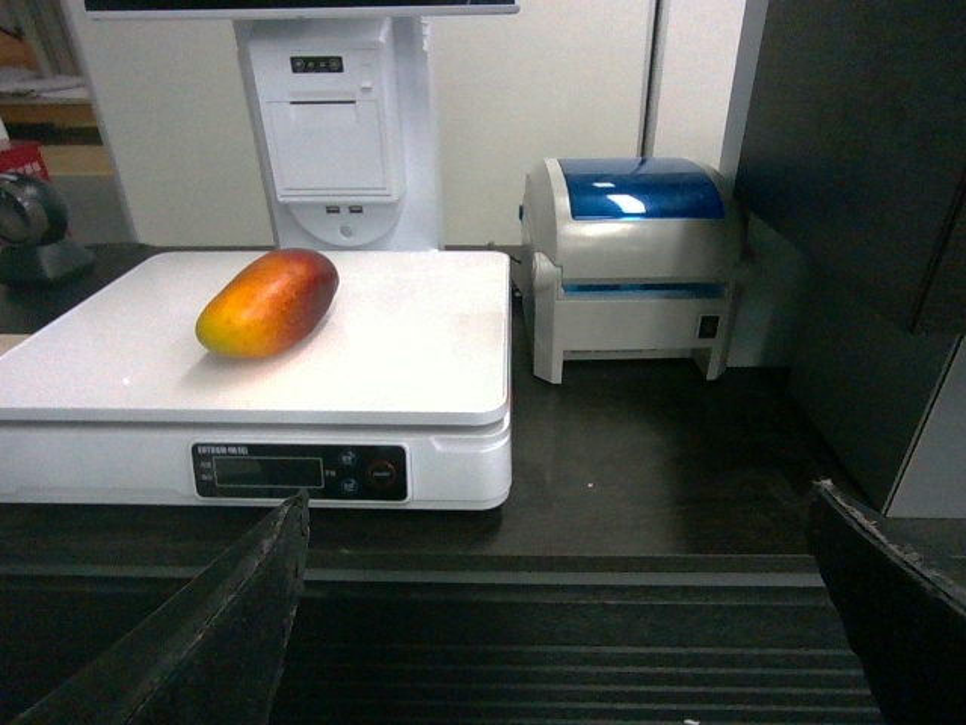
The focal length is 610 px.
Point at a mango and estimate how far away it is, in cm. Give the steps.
Location: (267, 302)
Edges: (238, 275), (302, 339)
Apparent size = √((302 − 238)² + (339 − 275)²) = 91 px
True size ≈ 5.7 cm
Distance = focal length × true size ÷ apparent size = 610 × 5.7 ÷ 91 = 38.2 cm
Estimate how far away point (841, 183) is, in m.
0.332
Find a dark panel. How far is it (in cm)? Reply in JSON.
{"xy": [861, 225], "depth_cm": 31.4}
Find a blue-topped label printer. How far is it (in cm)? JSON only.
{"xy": [633, 265], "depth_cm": 49.1}
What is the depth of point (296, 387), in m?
0.378
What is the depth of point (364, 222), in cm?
64.7
